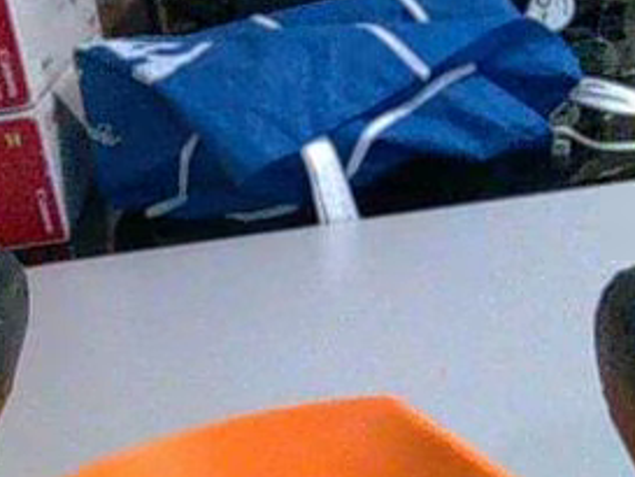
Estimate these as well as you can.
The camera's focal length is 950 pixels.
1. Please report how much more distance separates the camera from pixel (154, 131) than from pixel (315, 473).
Just about 34.7 centimeters.
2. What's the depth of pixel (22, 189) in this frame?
The camera is 68.8 centimeters from pixel (22, 189).
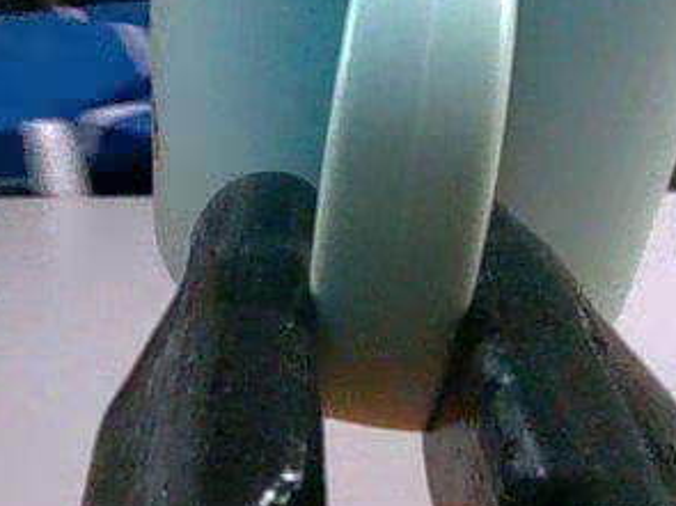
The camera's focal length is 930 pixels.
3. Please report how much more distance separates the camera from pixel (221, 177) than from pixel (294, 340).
Just about 4.7 centimeters.
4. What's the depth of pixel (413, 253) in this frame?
The camera is 7.0 centimeters from pixel (413, 253).
